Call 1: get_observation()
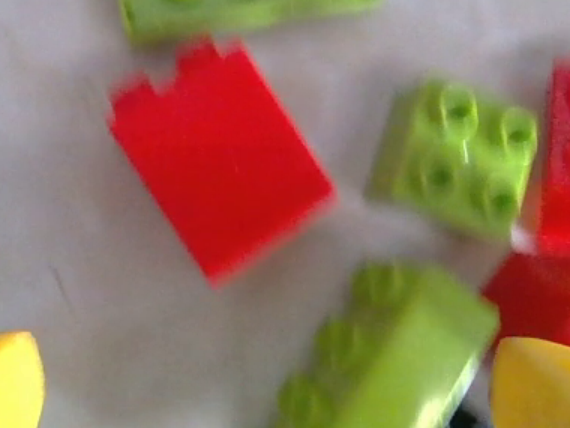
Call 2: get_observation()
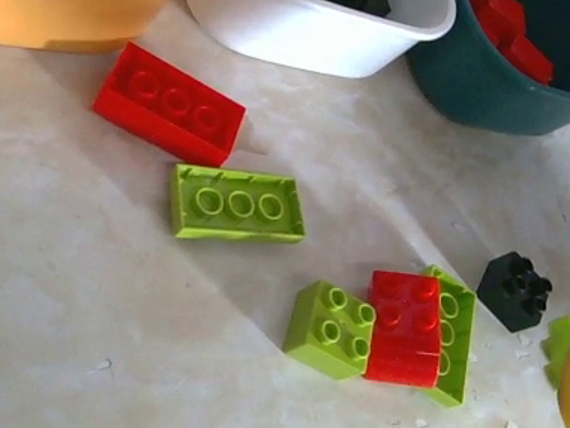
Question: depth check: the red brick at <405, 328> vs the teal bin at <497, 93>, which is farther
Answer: the teal bin

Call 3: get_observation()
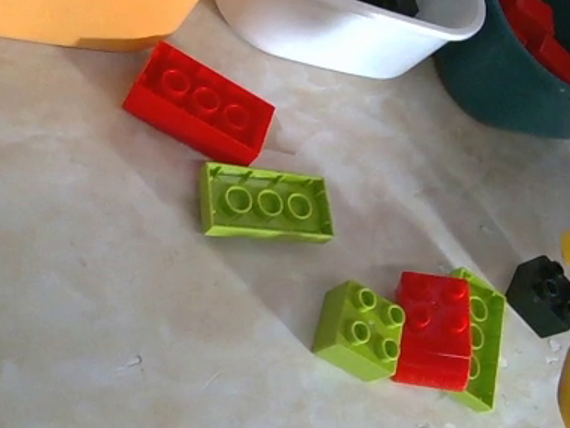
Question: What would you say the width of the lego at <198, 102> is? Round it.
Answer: ~4 centimetres

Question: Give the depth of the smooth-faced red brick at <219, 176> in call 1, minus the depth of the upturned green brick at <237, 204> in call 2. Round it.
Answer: -16 centimetres

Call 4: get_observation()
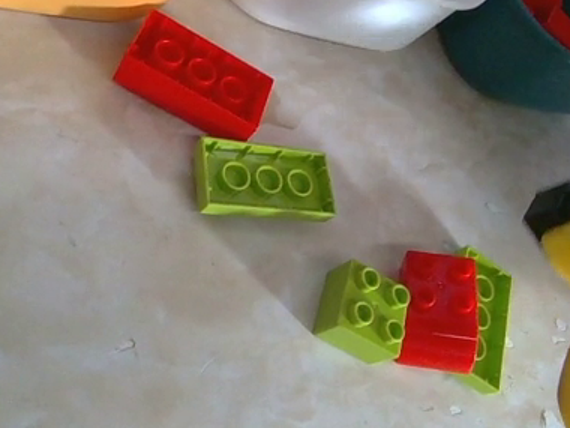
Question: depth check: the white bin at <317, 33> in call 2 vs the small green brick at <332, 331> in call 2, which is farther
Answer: the white bin

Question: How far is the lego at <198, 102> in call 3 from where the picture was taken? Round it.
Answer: ~27 centimetres

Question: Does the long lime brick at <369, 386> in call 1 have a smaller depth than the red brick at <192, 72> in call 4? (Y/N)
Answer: Y

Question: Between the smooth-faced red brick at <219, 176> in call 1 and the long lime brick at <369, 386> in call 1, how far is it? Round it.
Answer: ~5 centimetres

